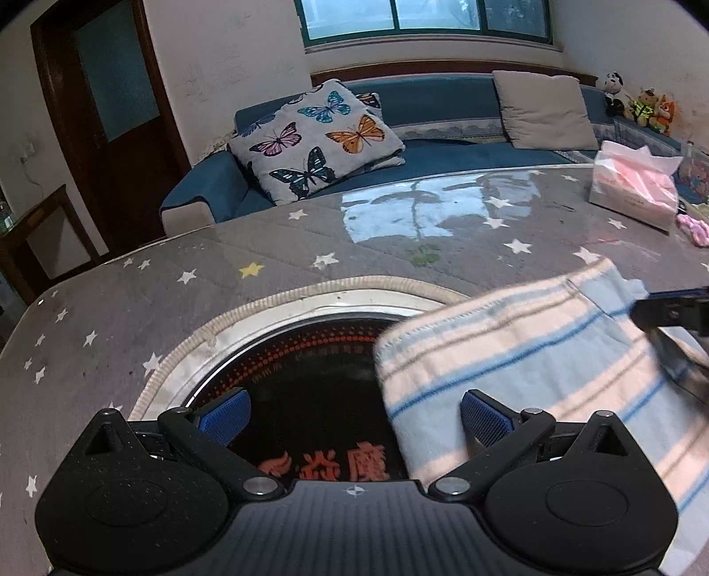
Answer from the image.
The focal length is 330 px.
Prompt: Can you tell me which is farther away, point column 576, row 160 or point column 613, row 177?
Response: point column 576, row 160

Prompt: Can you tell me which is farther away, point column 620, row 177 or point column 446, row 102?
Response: point column 446, row 102

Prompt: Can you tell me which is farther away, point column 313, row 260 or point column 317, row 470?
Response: point column 313, row 260

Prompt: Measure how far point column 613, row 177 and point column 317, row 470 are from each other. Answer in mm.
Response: 420

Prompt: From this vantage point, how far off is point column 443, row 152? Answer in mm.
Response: 1373

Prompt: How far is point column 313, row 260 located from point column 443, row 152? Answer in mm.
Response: 1347

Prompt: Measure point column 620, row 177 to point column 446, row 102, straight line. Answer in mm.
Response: 1464

